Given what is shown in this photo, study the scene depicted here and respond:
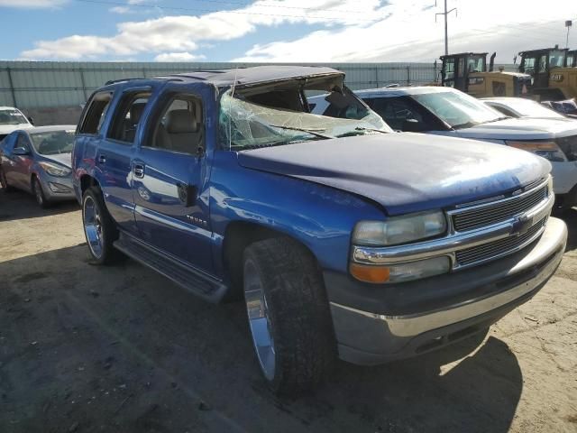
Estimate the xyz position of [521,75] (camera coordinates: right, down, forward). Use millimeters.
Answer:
(7317, -4430, 14875)

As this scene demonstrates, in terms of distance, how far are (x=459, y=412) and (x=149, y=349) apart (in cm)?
210

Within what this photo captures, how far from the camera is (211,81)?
136 inches

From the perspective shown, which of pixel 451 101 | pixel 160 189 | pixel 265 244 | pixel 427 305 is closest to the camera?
pixel 427 305

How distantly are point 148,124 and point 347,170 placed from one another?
2078 mm

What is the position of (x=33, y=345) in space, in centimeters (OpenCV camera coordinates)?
(-192, 97, 357)

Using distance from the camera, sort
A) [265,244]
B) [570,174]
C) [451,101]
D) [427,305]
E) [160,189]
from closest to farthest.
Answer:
[427,305], [265,244], [160,189], [570,174], [451,101]

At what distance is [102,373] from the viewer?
3113mm

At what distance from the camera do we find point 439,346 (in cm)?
235

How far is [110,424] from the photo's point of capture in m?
2.60

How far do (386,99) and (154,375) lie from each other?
5.41 metres

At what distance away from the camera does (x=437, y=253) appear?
2242 mm

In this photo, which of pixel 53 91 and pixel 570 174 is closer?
pixel 570 174

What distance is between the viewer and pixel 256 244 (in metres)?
2.67

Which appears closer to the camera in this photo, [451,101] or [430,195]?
[430,195]

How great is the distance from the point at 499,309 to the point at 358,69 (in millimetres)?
38242

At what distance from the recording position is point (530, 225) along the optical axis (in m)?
2.65

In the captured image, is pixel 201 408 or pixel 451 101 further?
pixel 451 101

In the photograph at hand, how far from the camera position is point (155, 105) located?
153 inches

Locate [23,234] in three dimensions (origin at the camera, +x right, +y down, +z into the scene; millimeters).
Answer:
(-3968, 264, 7105)

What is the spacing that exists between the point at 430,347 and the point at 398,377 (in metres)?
0.64

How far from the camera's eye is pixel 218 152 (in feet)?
10.1

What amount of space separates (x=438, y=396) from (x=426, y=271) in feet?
2.87
